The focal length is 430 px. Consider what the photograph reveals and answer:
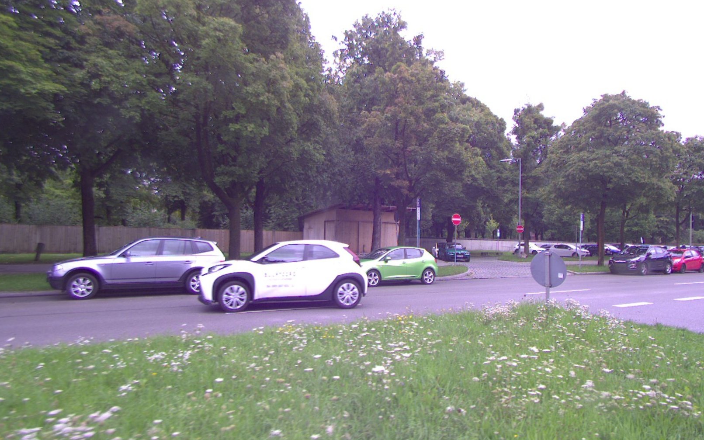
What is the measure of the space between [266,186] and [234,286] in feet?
51.8

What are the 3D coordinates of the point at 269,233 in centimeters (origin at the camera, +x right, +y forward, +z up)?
(-673, 3599, -112)

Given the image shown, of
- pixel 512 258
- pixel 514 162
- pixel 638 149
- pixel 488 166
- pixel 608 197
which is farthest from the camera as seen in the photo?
pixel 488 166

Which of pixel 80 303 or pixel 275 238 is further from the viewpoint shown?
pixel 275 238

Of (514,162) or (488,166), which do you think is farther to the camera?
(488,166)

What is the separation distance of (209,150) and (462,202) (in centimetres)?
3060

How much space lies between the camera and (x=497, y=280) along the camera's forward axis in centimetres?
1627

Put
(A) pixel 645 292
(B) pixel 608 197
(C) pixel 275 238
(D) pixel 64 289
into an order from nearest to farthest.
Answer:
(D) pixel 64 289, (A) pixel 645 292, (B) pixel 608 197, (C) pixel 275 238

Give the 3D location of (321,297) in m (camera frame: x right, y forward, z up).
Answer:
(-0.75, 10.69, -1.86)

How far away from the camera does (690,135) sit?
1195 inches

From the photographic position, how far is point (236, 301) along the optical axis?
33.1 ft

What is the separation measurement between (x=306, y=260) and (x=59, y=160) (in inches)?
708

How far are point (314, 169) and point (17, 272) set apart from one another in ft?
39.4

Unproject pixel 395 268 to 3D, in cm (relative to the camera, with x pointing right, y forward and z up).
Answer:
(164, 1591, -175)

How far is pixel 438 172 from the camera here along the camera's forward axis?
18.2m

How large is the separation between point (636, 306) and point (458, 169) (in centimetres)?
1019

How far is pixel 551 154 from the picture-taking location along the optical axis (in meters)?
27.8

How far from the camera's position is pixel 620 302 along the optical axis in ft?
33.3

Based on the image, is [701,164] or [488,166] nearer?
[701,164]

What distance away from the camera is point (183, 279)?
12.6 meters

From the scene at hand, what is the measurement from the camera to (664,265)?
962 inches

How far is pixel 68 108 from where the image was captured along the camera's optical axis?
16.3 m

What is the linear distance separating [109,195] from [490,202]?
41554mm
